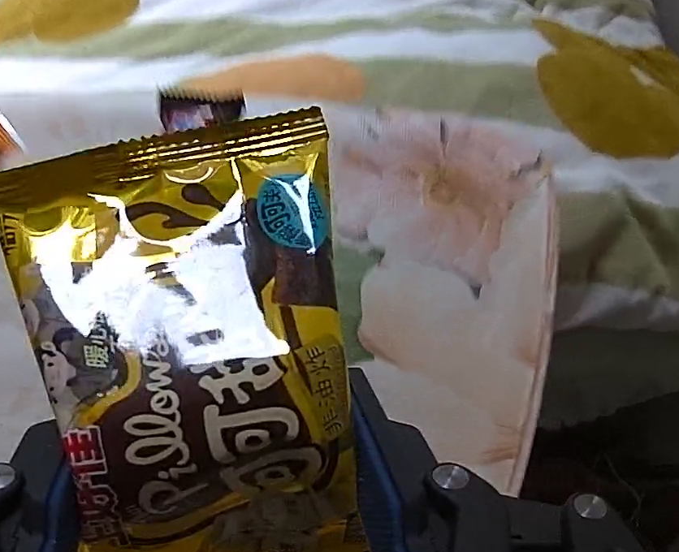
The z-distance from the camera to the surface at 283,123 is 11.0 centimetres.
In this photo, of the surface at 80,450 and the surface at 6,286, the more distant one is the surface at 6,286.
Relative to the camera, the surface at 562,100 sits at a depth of 37.4 centimetres.
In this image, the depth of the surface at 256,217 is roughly 10.3 centimetres.
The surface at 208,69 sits 43.7 centimetres from the camera.
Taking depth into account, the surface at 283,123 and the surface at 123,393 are 6.8 centimetres apart.
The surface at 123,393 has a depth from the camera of 8.3 centimetres.
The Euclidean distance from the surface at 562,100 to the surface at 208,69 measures 32.8 centimetres.
